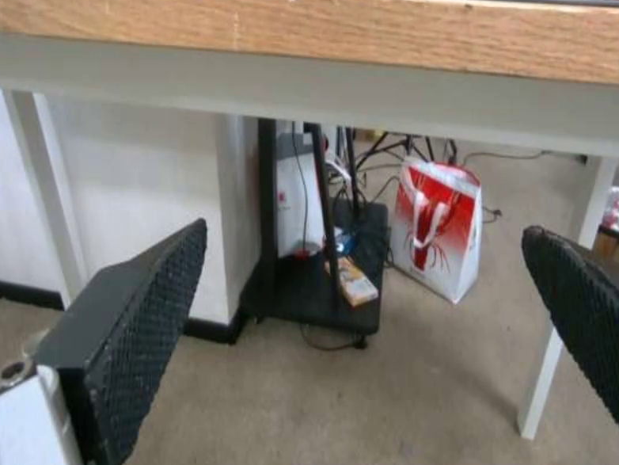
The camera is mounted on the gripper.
Input: nearer the camera? the spot at pixel [226, 344] or the spot at pixel [195, 255]
Output: The spot at pixel [195, 255]
Input: Estimate the camera's range to the spot at pixel [454, 461]. Use inches.
Output: 35.5 inches
Input: Say how much deeper the spot at pixel [441, 177] sits than the spot at pixel [512, 369]. Use inches.
Output: 7.6 inches
Input: Estimate depth: the spot at pixel [415, 193]. Use inches.
Output: 53.8 inches
